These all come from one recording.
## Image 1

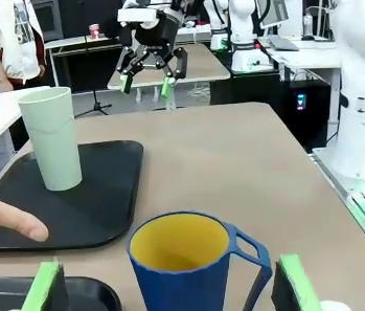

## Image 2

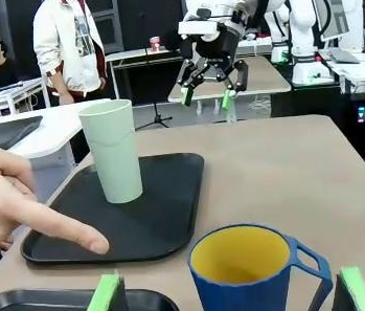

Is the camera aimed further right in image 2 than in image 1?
no
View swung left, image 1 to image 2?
yes
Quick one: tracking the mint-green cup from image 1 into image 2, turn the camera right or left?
right
